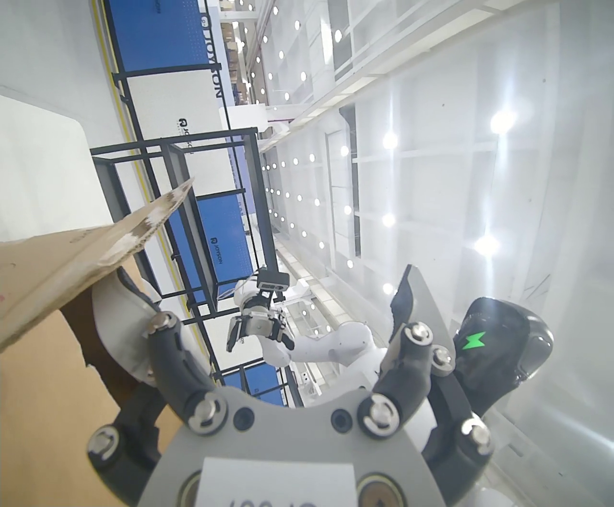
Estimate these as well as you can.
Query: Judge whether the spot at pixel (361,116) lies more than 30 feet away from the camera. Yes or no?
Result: No.
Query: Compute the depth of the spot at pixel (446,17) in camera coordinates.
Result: 10.1 feet.
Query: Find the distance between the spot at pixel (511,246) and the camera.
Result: 10.7 feet.
